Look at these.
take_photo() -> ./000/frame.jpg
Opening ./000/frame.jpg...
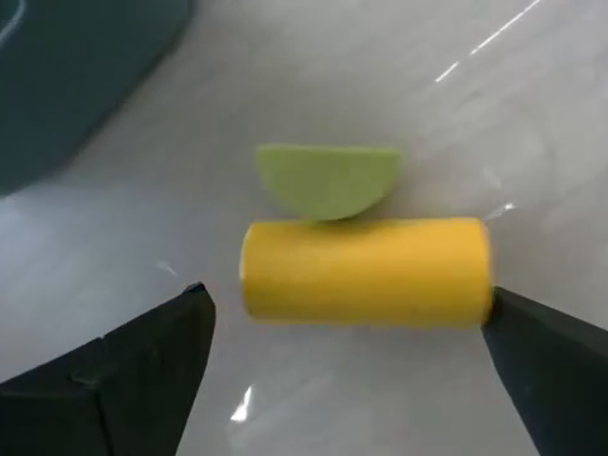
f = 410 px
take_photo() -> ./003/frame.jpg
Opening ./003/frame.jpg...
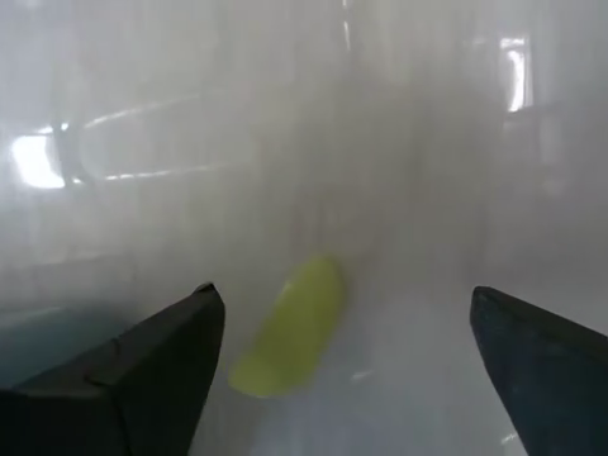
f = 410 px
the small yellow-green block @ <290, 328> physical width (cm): 2.3
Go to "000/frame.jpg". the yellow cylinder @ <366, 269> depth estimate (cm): 10.6
